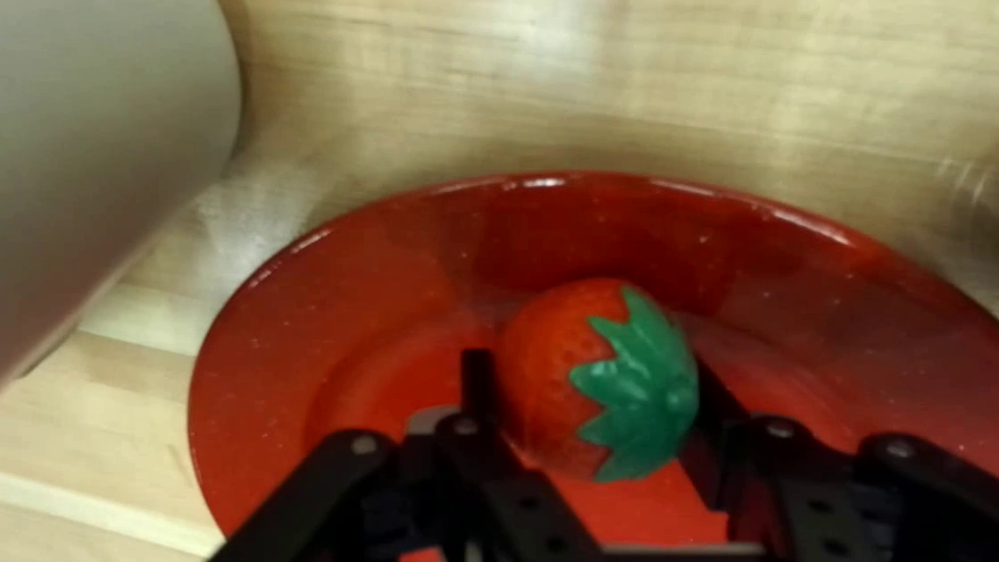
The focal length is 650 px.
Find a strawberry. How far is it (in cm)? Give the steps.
Position in the image: (549, 384)
Opposite edges: (588, 279), (606, 481)
Size in pixels = √((606 - 588)² + (481 - 279)²) = 203 px
Physical size ≈ 4.3 cm
Depth = focal length · physical size / size in pixels = 650 · 4.3 / 203 = 13.8 cm
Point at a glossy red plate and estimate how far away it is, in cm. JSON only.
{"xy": [295, 312], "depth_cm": 16.8}
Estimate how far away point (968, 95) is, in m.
0.13
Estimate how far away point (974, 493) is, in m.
0.10
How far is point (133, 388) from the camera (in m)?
0.25
